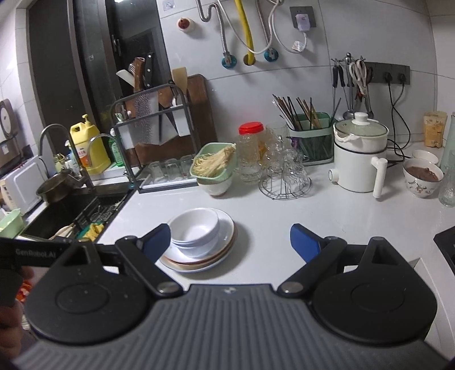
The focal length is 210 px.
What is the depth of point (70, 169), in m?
1.007
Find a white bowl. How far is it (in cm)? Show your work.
Position in the image: (213, 188)
Edge pixels: (201, 188), (230, 185)
Span in pixels = √((230 − 201)² + (188 − 185)²) = 29 px
Real span ≈ 8.8 cm
Depth = focal length × real span ÷ span in pixels = 210 × 8.8 ÷ 29 = 63.7 cm
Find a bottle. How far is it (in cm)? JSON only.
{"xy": [82, 131], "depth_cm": 88.9}
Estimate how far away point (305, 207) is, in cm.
54.5
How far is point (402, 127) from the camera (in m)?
0.708
